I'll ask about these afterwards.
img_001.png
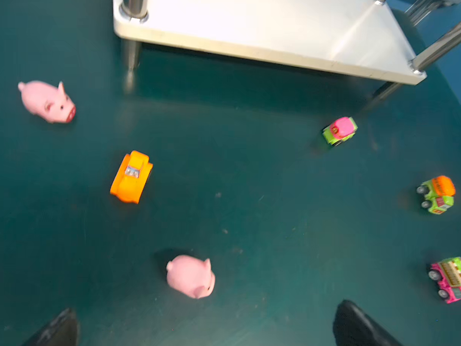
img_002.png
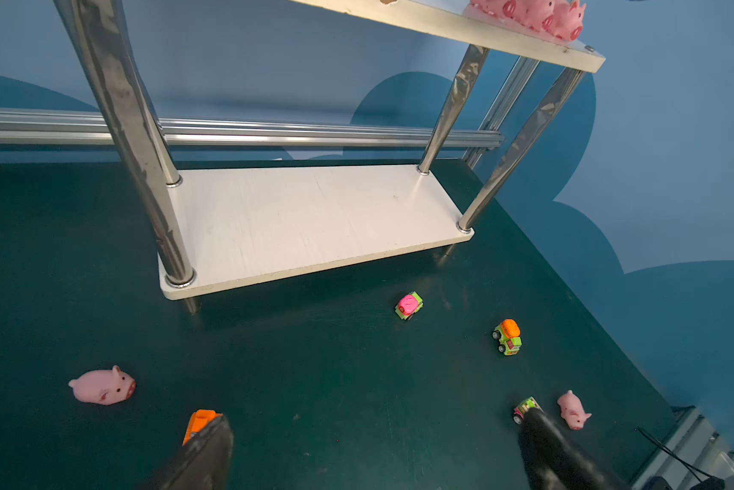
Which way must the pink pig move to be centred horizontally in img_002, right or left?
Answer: right
